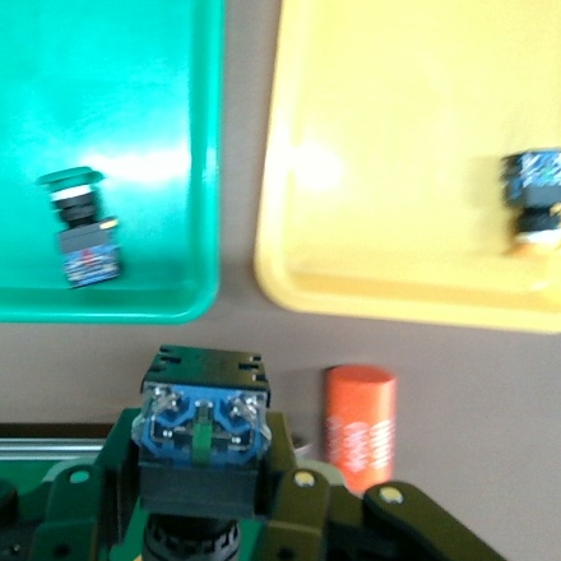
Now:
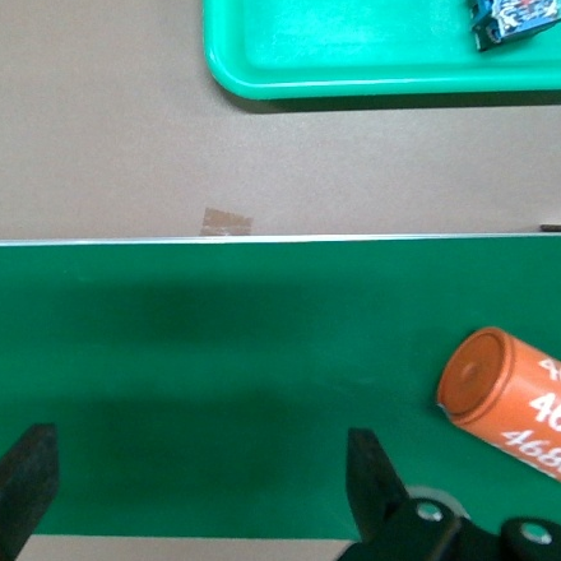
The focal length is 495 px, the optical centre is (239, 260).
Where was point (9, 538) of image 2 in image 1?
on the gripper
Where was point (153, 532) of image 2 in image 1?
out of view
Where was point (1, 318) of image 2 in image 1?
out of view
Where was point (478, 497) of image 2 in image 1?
out of view
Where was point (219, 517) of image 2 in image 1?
out of view
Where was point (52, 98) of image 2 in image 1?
out of view
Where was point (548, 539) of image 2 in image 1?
on the gripper
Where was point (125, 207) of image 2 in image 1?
out of view
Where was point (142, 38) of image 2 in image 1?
out of view
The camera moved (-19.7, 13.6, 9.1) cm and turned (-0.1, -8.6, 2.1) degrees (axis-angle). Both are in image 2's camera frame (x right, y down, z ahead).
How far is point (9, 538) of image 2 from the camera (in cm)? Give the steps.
Same point in image 1: it moves with the camera, so can't triangulate
Depth by eye ~ 11.7 cm
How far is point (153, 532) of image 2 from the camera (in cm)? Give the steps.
Same point in image 1: out of view, so can't triangulate
Depth by eye ~ 24.6 cm
